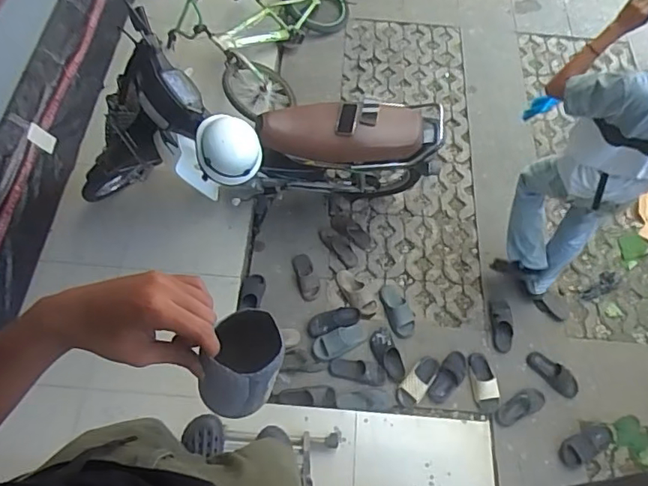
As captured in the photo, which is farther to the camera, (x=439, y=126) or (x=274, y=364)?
(x=439, y=126)

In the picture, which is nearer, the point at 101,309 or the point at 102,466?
the point at 101,309

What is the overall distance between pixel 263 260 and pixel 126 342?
7.082 feet

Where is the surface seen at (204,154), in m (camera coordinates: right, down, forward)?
(-0.411, -0.302, 1.821)

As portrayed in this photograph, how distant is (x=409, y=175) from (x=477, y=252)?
52.7 centimetres

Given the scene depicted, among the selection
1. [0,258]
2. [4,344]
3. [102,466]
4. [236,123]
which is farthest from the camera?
[0,258]

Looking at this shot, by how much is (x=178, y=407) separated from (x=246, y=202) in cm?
96.8

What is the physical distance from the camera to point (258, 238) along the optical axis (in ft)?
8.725

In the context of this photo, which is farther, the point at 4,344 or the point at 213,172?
the point at 213,172

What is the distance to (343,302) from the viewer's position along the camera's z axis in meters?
2.484

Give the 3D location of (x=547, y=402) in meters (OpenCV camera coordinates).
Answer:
(0.991, 0.708, 2.356)

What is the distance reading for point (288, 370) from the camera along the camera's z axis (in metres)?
2.336

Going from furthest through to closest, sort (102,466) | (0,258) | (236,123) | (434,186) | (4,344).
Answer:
(434,186) → (0,258) → (236,123) → (102,466) → (4,344)

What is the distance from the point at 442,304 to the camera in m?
2.554

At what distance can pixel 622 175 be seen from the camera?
179.2cm

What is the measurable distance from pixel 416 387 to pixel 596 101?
1342mm

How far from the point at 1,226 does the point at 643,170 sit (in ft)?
8.036

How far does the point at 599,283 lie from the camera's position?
2634 mm

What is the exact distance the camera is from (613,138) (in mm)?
1692

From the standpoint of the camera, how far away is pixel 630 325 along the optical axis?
2.571 m

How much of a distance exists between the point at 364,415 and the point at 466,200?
1.283 meters

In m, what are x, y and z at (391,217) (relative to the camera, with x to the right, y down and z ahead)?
(0.349, -0.131, 2.756)

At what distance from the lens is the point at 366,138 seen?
218.0 centimetres
